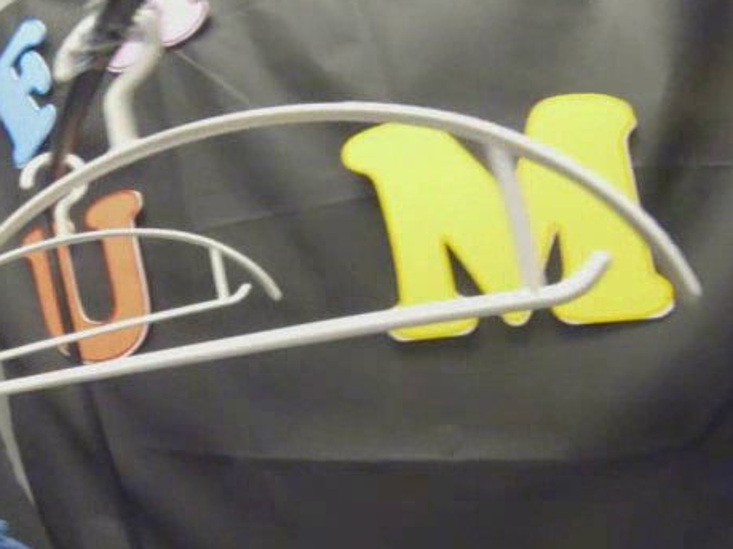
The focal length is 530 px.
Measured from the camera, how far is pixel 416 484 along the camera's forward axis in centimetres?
63.6

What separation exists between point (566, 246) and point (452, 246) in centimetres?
13.9

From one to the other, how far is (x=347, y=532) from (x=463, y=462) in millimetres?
222

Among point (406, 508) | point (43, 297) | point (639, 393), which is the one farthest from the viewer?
point (43, 297)

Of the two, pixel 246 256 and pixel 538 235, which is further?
pixel 246 256

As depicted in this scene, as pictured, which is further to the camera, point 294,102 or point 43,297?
point 43,297

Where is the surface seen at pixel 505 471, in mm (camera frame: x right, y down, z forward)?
(194, 277, 605)

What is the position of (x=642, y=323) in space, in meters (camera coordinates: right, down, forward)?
(0.339, 0.042, 0.556)

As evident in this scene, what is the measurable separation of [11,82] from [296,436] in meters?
0.983

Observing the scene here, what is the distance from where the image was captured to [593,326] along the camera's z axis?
1.888 feet

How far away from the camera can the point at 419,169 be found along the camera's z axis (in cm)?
62.9

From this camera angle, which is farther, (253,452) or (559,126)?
(253,452)

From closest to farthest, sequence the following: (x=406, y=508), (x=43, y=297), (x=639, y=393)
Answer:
(x=639, y=393)
(x=406, y=508)
(x=43, y=297)

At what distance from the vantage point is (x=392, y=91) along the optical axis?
0.646m

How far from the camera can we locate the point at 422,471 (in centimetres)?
63.4

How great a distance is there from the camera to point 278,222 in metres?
0.690

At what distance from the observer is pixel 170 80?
73.0 centimetres

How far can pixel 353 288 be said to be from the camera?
0.667 m

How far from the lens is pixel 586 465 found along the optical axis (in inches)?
22.78

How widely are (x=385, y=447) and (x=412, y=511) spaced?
4.58 inches

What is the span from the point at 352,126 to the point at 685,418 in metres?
0.599

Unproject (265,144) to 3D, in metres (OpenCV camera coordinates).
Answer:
(-0.130, -0.213, 0.691)

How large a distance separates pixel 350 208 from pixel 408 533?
1.701 feet
